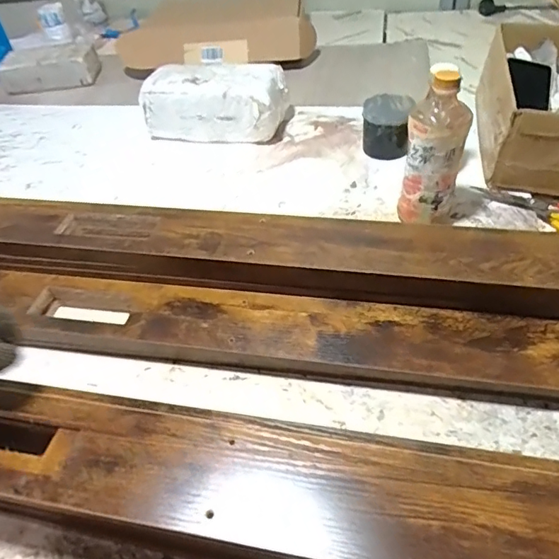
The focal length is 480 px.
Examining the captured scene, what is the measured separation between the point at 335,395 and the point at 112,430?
220mm

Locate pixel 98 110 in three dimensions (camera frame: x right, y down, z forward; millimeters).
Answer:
(-407, -382, 1089)

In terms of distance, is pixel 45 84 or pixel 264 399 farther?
pixel 45 84

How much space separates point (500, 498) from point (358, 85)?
0.919 m

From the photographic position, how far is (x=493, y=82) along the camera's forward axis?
77.0 centimetres

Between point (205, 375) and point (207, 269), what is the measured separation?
120 millimetres

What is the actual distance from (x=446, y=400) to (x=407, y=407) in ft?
0.134

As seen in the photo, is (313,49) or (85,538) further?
(313,49)

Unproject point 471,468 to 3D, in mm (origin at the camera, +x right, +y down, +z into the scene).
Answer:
(140, 138, 354)

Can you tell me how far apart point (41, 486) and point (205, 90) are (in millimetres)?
656

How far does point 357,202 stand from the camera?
732 millimetres

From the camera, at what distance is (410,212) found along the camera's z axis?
0.654 meters

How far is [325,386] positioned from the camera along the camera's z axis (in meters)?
0.507

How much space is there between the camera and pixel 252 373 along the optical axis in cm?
53.1

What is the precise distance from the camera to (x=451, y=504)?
0.338 metres

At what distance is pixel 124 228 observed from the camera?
2.078 ft

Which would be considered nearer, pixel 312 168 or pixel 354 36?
pixel 312 168

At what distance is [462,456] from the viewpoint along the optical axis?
1.192 feet

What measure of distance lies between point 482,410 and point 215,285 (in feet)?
1.042

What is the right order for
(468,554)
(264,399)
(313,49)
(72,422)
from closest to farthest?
(468,554) → (72,422) → (264,399) → (313,49)

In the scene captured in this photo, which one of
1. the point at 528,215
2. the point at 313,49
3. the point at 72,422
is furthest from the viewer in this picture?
the point at 313,49

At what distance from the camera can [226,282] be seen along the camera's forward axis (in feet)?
1.865

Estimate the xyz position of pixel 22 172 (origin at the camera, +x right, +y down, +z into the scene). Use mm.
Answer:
(-489, -204, 921)
